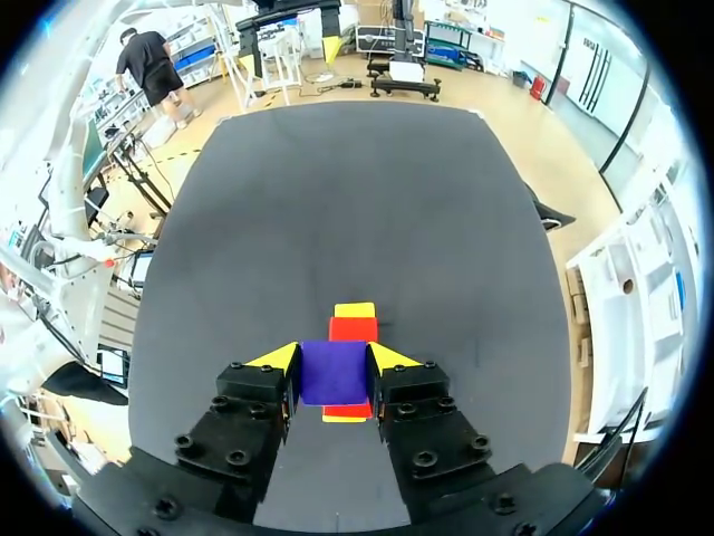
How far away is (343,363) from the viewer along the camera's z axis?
0.10 meters

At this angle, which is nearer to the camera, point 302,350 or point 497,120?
point 302,350

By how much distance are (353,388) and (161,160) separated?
9.530ft

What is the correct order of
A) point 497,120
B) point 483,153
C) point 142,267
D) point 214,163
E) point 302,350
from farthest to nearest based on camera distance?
point 497,120
point 142,267
point 214,163
point 483,153
point 302,350

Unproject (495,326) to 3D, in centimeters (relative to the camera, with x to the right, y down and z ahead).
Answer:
(18.3, 7.9, 23.3)

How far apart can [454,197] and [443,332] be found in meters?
0.20

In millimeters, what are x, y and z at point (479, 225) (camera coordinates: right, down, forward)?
(193, -51, 294)

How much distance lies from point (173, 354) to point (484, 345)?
0.40 meters

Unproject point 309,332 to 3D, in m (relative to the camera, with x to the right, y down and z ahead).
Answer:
(-0.038, 0.079, 0.253)

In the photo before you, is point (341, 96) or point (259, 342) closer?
point (259, 342)

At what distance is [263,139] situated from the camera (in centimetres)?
41.8

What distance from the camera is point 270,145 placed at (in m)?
0.41

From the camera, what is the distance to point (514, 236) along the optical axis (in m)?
0.28

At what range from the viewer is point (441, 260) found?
0.28 meters

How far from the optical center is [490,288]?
0.25 meters

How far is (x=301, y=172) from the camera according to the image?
361 mm

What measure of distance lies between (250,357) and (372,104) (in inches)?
21.36

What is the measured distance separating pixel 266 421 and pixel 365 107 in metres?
0.55

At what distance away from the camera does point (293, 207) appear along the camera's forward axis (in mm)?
331

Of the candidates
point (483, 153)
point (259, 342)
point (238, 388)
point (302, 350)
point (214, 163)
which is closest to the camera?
point (238, 388)

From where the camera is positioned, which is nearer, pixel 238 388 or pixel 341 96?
pixel 238 388

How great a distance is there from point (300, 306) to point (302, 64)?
12.596ft

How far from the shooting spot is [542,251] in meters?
0.27
